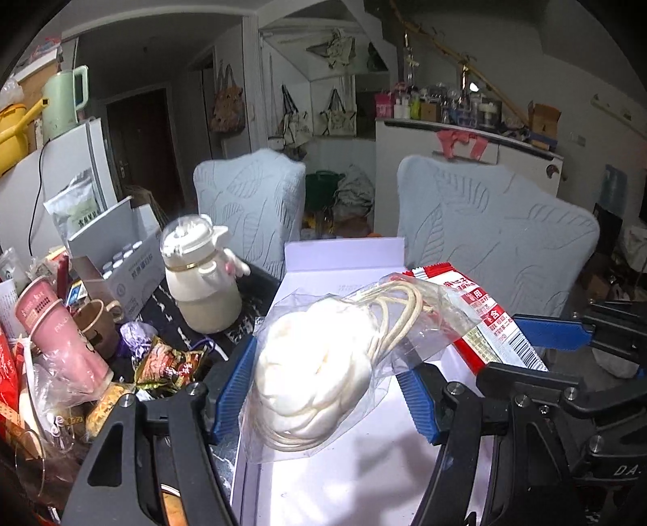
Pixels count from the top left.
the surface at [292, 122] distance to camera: 1653 millimeters
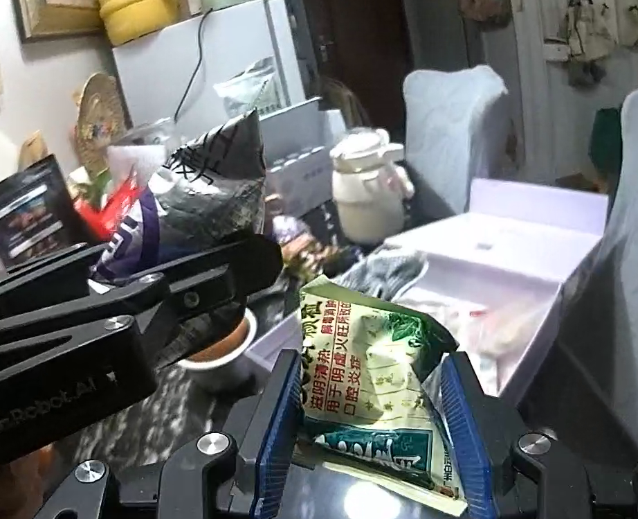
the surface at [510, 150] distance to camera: 2115 millimeters
